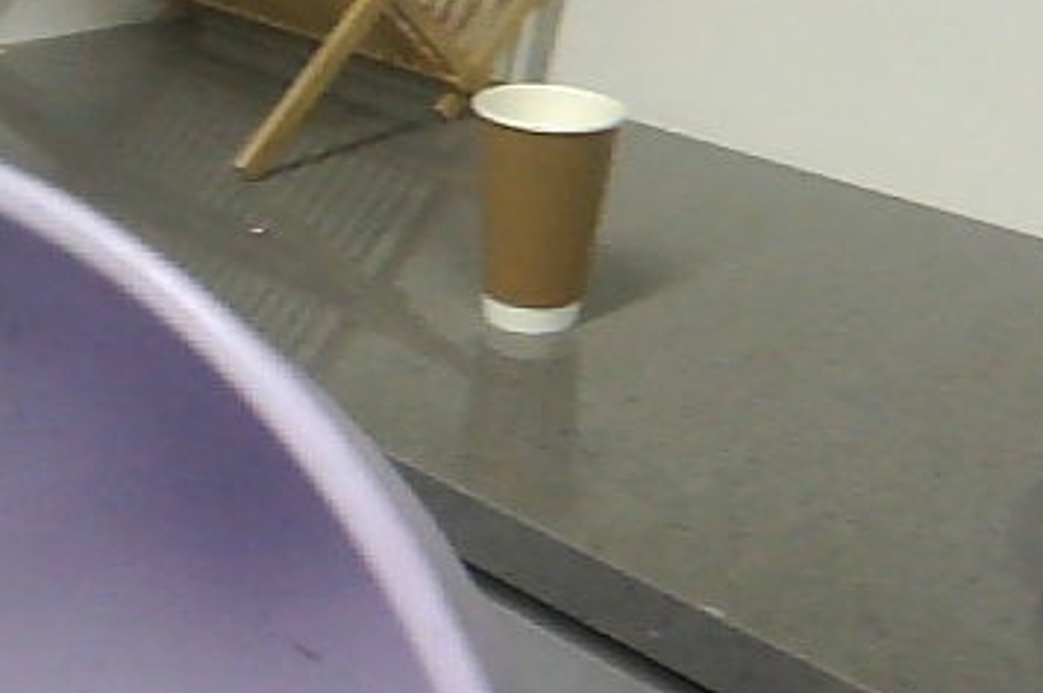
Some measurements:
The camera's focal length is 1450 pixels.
The cup at (547, 136) length?
A: 4 inches
B: 6 inches
C: 3 inches
Answer:
B
Give me the width of the cup at (547, 136), please.
A: 1 inch
B: 3 inches
Answer:
B
How far is the cup at (547, 136) from me, looking through this camera?
A: 32 inches
B: 59 inches
C: 10 inches
D: 18 inches
Answer:
A
